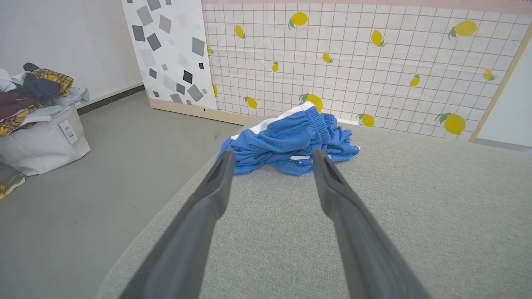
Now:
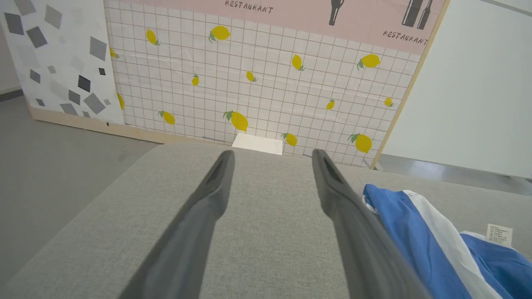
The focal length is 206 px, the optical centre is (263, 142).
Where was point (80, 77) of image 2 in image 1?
[185, 72]
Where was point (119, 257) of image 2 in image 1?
[243, 181]
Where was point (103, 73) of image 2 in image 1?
[202, 67]
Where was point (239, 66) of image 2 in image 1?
[316, 49]
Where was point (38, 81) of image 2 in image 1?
[155, 77]
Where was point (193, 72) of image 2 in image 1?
[274, 60]
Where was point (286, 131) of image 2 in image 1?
[362, 111]
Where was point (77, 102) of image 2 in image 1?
[182, 92]
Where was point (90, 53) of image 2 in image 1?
[192, 51]
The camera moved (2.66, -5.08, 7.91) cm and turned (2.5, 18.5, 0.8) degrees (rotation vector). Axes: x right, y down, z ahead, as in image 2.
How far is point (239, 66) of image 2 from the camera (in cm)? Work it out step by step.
Match in image 1: (316, 49)
Lens distortion: small
With the camera's turn undone = (316, 49) rotated by (-2.5, -18.5, -0.8) degrees = (247, 62)
Disparity in x = 247 - 239 = 8 px, too small to triangulate
Depth ≈ 84.5 cm
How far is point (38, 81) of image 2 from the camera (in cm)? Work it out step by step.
Match in image 1: (155, 77)
Lens distortion: too large to triangulate
Depth ≈ 95.4 cm
